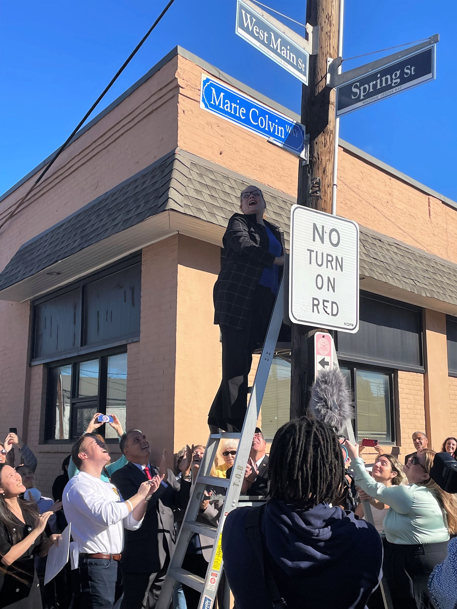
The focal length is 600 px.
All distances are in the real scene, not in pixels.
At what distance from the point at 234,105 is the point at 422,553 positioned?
373 cm

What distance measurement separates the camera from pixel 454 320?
1155 centimetres

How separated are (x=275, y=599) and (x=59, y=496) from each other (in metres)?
5.92

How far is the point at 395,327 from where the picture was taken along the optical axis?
10.3 m

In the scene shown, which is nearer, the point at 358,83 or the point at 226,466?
the point at 358,83

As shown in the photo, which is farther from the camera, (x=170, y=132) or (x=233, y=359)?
(x=170, y=132)

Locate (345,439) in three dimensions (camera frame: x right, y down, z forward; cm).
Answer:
(78, 90, 397)

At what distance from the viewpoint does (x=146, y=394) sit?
7355mm

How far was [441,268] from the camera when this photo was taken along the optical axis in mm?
11039

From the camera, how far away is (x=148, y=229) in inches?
283

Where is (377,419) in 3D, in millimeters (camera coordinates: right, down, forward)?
(2477, 1905, 9891)

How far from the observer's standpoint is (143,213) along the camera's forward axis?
6863mm

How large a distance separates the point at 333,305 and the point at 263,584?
2450 mm

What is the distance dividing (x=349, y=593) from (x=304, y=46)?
4004mm

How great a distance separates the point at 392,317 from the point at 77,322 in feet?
17.3

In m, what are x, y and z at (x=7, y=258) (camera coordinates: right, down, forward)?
(-4.23, -0.88, 11.41)

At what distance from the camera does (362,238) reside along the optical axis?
30.5 ft

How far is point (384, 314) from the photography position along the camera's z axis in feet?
33.2

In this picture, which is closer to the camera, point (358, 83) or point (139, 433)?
point (358, 83)

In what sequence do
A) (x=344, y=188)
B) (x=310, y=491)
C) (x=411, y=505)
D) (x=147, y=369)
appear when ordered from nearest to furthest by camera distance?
(x=310, y=491) < (x=411, y=505) < (x=147, y=369) < (x=344, y=188)

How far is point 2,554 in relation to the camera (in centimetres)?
404

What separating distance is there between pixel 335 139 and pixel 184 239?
9.81ft

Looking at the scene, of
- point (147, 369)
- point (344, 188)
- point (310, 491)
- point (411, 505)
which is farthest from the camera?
point (344, 188)
